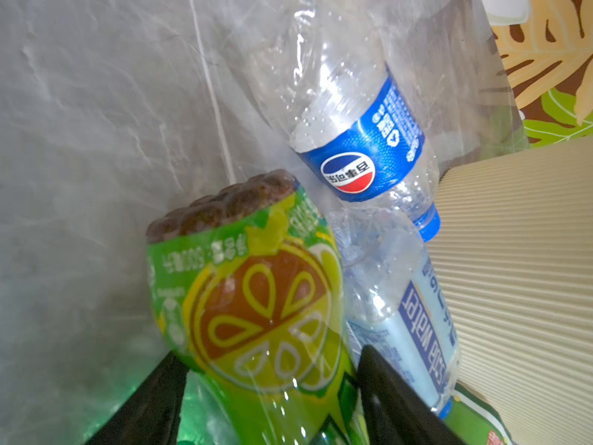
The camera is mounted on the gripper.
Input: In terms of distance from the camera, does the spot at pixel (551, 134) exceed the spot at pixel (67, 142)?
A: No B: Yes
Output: B
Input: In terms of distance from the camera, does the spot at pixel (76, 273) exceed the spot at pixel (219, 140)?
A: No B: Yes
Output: A
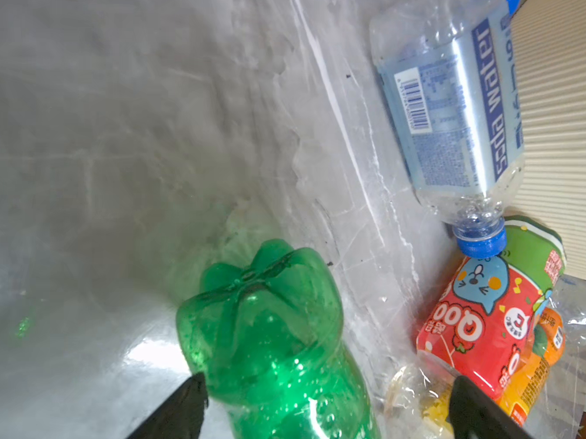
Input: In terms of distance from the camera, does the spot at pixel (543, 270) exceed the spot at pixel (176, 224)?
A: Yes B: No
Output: A
